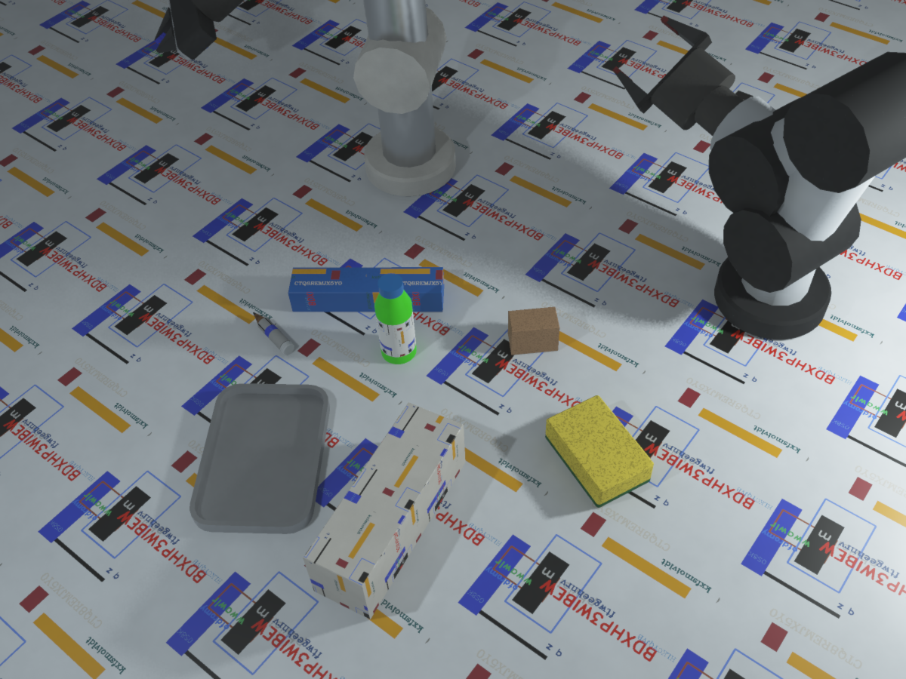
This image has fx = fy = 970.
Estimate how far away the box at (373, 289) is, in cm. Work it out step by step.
True size ≈ 20.4 cm
Opposite edges: (288, 289), (443, 289)
Size in the image = 443 - 288 = 155 px
Distance from the camera = focal length * true size / size in the image = 970 * 20.4 / 155 = 127.7 cm
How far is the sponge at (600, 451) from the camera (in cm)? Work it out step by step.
True size ≈ 11.9 cm
Opposite edges: (568, 408), (629, 491)
Size in the image = sqrt((629 - 568)^2 + (491 - 408)^2) = 103 px
Distance from the camera = focal length * true size / size in the image = 970 * 11.9 / 103 = 112.1 cm
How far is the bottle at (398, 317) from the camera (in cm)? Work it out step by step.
True size ≈ 4.4 cm
Opposite edges: (376, 320), (412, 316)
Size in the image = sqrt((412 - 376)^2 + (320 - 316)^2) = 36 px
Distance from the camera = focal length * true size / size in the image = 970 * 4.4 / 36 = 118.6 cm
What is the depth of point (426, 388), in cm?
121.3
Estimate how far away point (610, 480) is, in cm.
107.4
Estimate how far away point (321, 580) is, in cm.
100.5
